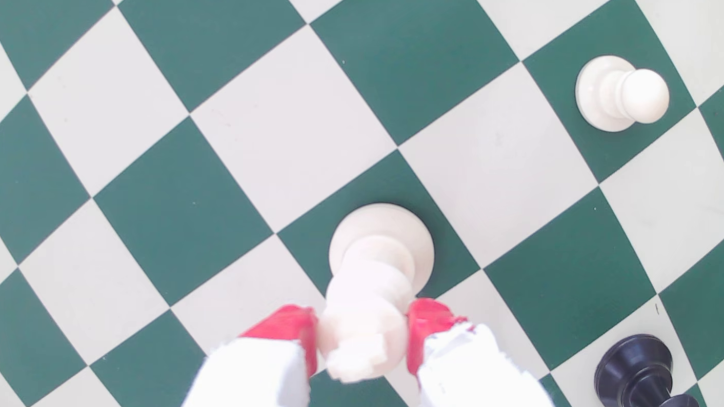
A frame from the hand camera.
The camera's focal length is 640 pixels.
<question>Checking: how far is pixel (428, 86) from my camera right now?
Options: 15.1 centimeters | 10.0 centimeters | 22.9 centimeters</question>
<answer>15.1 centimeters</answer>
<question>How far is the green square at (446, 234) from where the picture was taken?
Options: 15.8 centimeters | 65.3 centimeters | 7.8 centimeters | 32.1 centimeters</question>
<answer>15.8 centimeters</answer>
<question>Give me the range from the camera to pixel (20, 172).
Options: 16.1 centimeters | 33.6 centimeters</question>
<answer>16.1 centimeters</answer>
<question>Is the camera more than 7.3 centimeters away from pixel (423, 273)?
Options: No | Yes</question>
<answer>Yes</answer>
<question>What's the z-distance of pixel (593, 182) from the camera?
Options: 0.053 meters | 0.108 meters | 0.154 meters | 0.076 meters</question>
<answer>0.154 meters</answer>
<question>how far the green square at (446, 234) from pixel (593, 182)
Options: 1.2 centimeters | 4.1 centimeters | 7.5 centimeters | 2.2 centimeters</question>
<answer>4.1 centimeters</answer>
